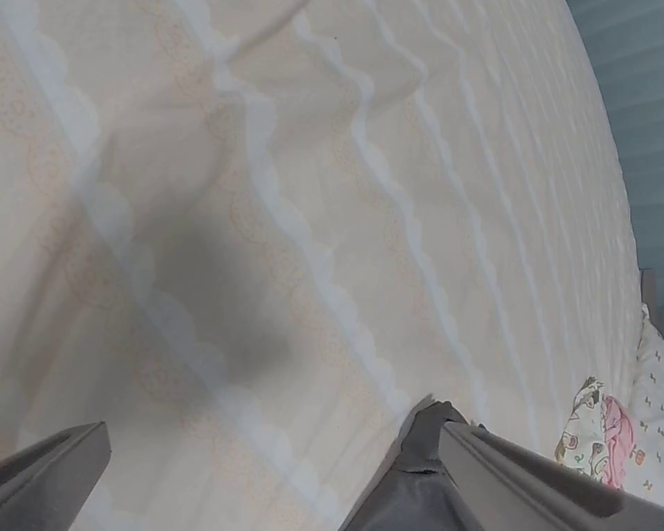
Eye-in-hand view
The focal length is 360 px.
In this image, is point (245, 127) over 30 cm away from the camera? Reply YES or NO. NO.
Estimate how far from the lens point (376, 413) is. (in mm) ~220 mm.
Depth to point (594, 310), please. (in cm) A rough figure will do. ~61 cm.
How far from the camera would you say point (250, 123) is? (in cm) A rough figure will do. ~17 cm.
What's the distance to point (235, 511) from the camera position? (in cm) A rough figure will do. ~16 cm.
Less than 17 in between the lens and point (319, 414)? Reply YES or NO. YES.
